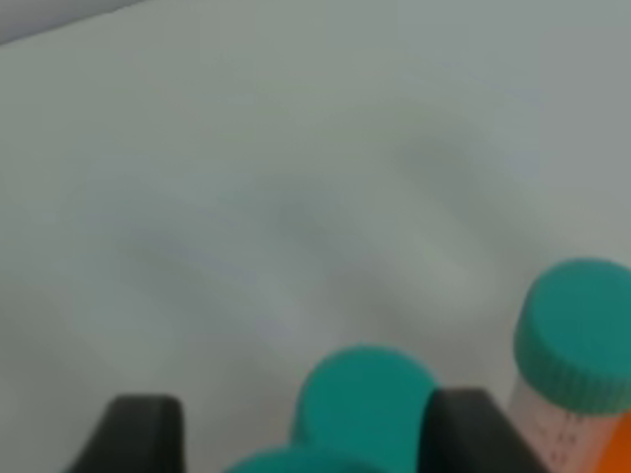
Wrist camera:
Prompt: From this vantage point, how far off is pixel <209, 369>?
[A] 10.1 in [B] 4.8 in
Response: A

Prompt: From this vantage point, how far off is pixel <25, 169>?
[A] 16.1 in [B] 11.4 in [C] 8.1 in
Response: B

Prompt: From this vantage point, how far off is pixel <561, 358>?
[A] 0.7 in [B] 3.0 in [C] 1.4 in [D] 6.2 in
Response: D

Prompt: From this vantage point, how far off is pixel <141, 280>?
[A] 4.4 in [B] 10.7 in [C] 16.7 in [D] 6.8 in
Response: B

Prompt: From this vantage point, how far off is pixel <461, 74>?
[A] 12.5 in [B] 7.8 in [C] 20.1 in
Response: A

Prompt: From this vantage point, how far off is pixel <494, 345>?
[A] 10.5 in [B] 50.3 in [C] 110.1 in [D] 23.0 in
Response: A

